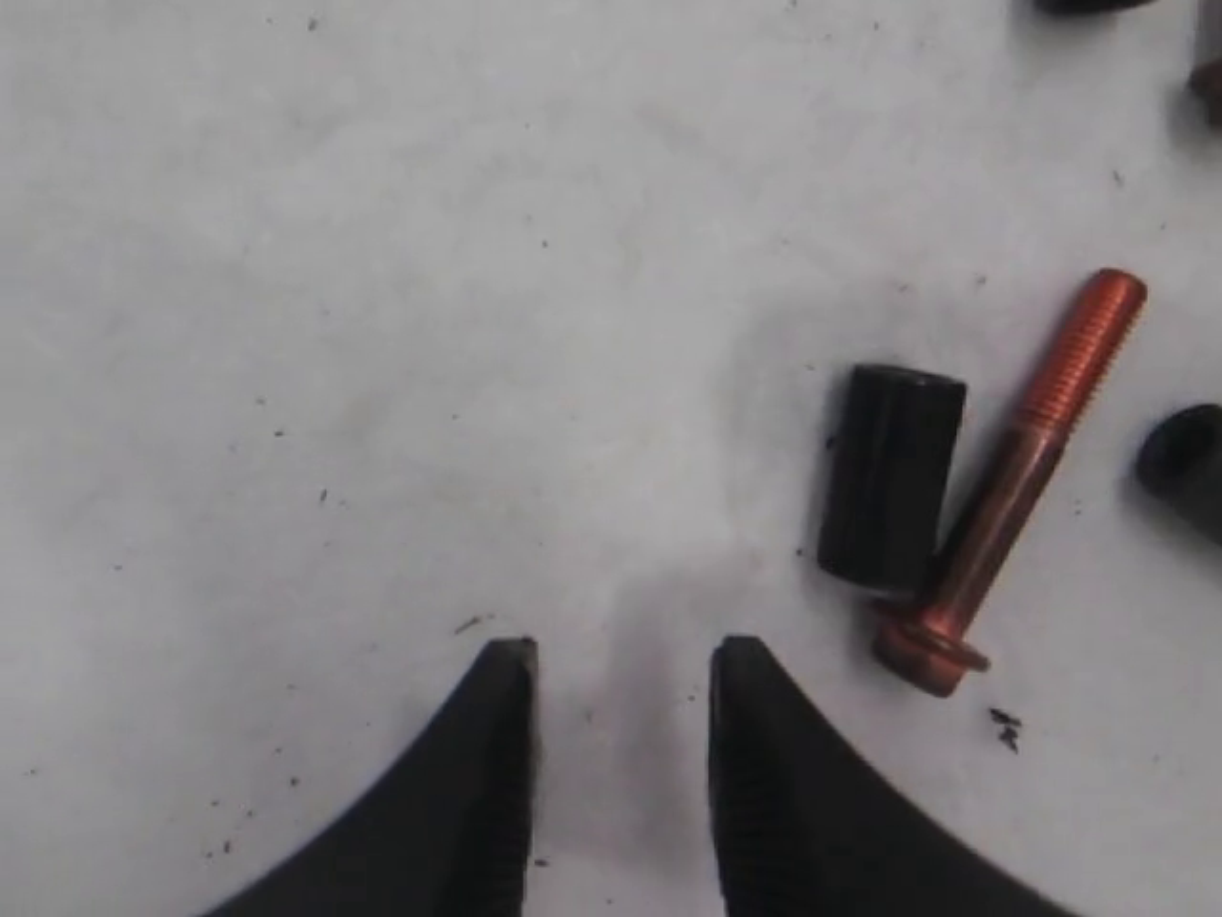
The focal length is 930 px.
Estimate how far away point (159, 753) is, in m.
0.172
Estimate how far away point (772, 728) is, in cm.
8.9
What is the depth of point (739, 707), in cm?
8.9
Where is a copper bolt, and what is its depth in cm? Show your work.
Location: (919, 644)
Edge pixels: (913, 681), (1144, 296)
Span in the image = sqrt((1144 - 913)^2 + (681 - 296)^2) = 449 px
Real span ≈ 7.5 cm
Distance = focal length * real span / span in the image = 930 * 7.5 / 449 = 15.5 cm
